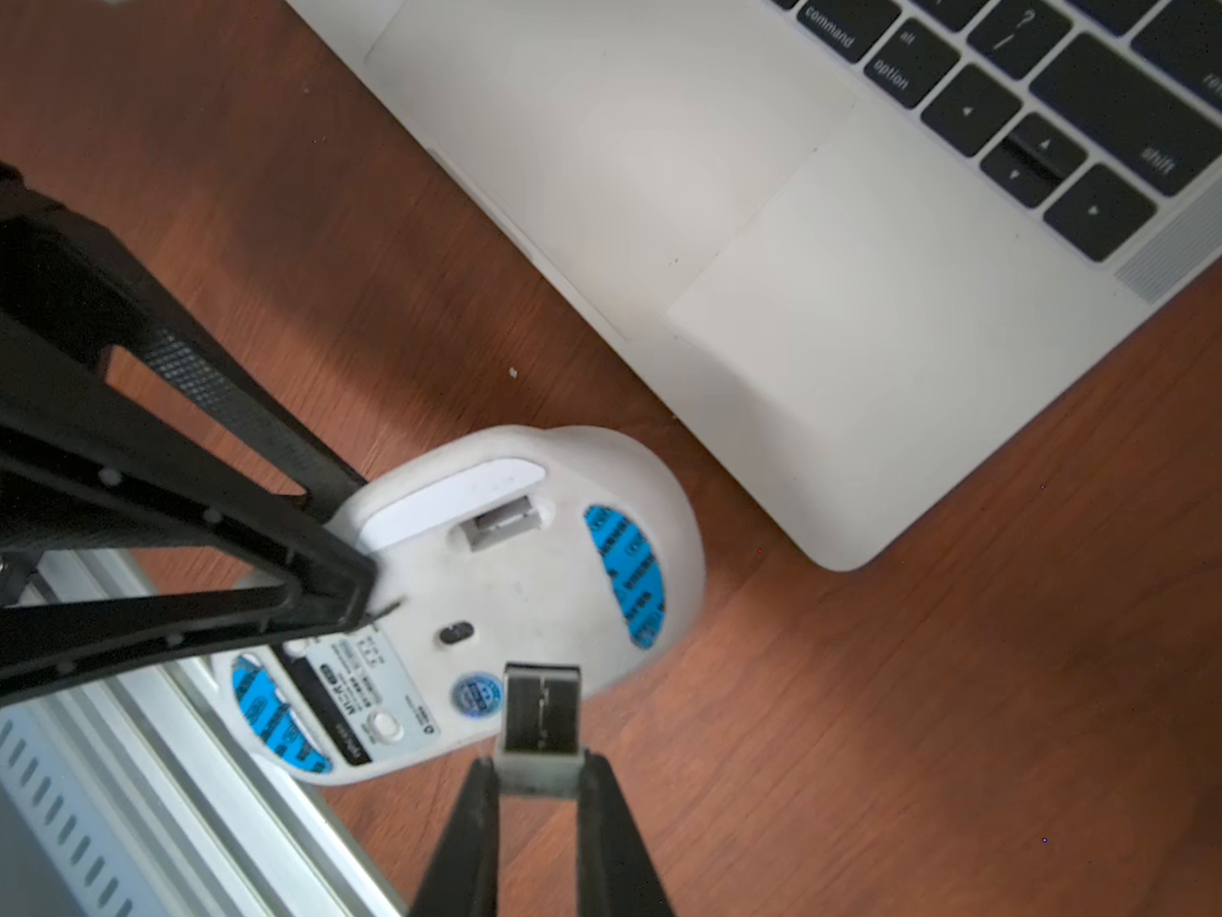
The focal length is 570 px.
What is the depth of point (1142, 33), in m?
0.14
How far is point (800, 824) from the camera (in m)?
0.17
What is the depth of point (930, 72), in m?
0.15
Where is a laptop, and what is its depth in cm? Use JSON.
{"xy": [863, 192], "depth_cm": 15.6}
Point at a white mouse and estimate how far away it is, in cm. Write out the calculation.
Pixel: (530, 534)
Endpoints: (218, 692), (687, 500)
Apparent size = sqrt((687 - 218)^2 + (692 - 500)^2) = 507 px
Physical size ≈ 11.0 cm
Distance from the camera = focal length * physical size / apparent size = 570 * 11.0 / 507 = 12.4 cm
